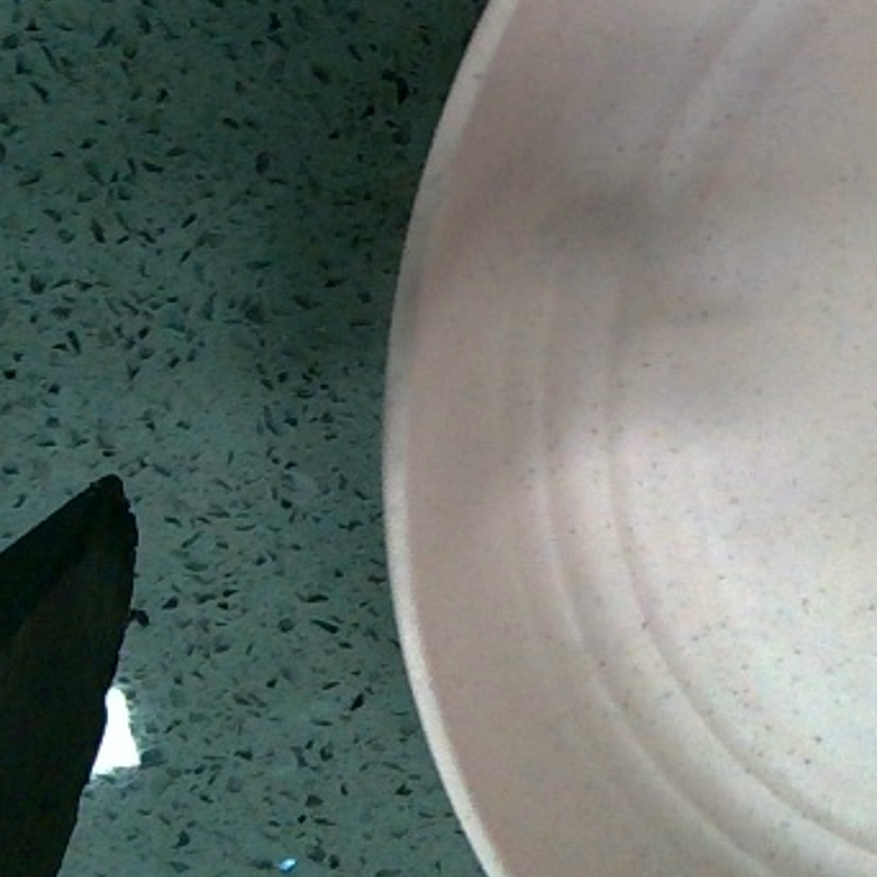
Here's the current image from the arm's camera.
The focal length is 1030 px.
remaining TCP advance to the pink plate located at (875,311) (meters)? 0.04 metres
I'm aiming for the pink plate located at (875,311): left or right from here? Right
